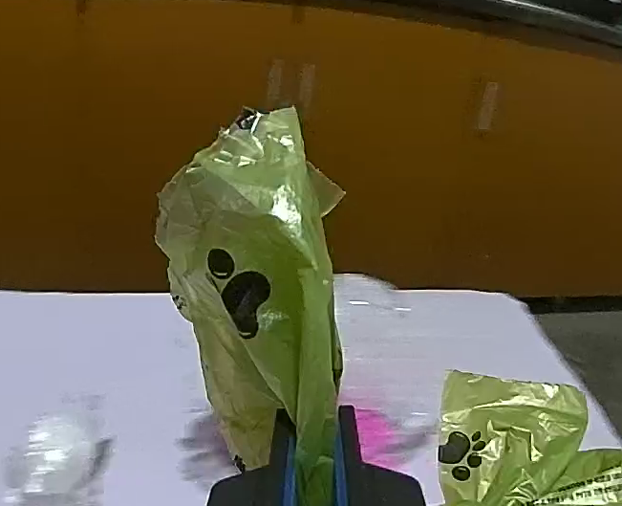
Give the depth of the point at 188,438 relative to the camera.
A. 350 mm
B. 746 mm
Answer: A.
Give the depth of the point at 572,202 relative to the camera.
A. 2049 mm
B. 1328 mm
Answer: B.
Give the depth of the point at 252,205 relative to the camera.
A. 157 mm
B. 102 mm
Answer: B.
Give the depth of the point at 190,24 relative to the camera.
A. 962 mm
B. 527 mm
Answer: A.
